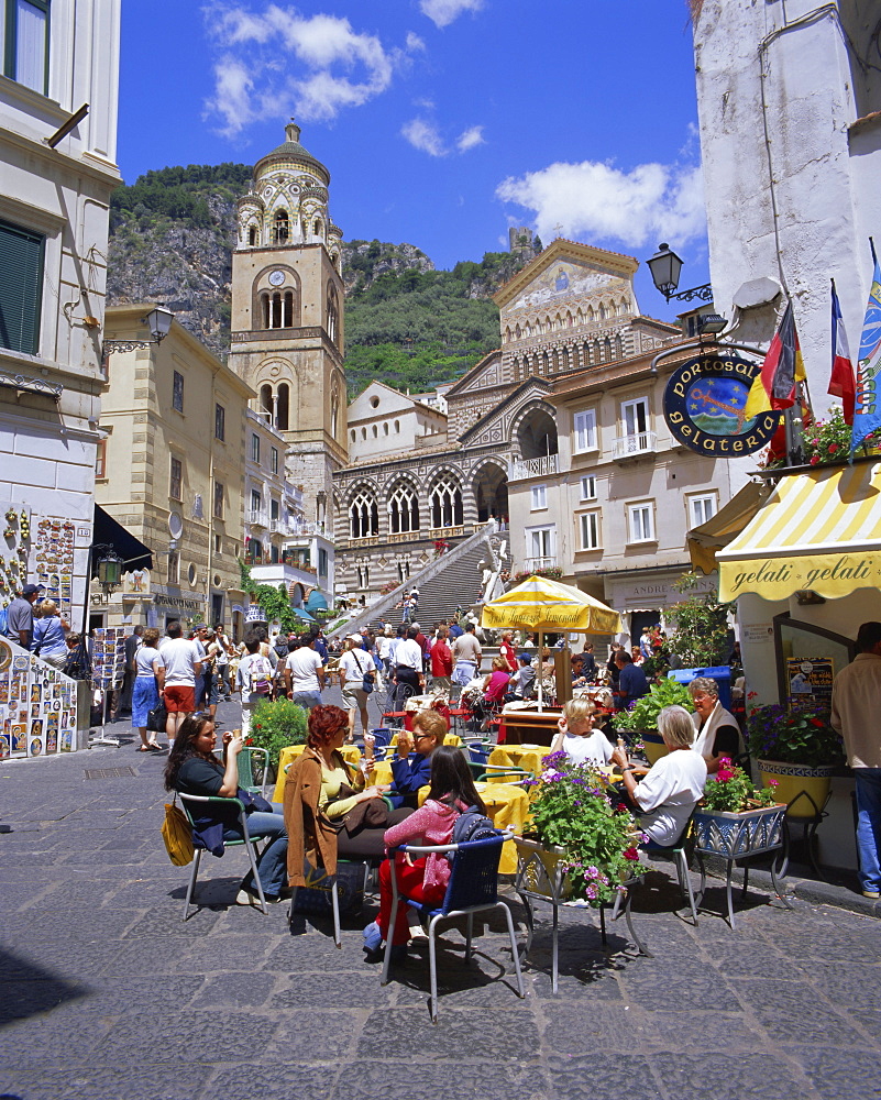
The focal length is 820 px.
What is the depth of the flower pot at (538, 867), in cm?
403.9
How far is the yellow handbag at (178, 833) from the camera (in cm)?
489.1
